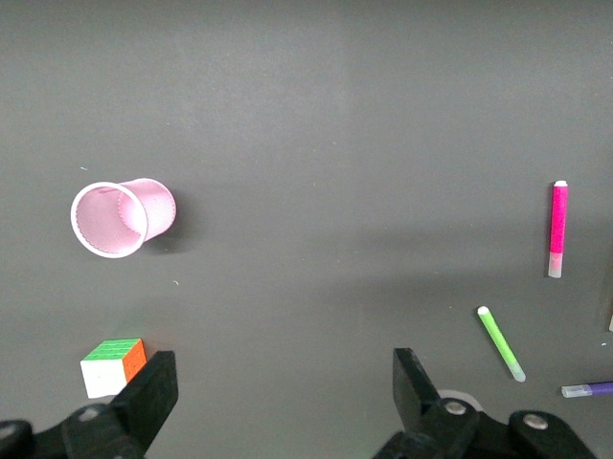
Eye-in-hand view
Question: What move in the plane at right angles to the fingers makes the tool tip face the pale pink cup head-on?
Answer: 0.25m left, then 0.05m up

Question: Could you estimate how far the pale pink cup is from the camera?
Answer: 0.51m

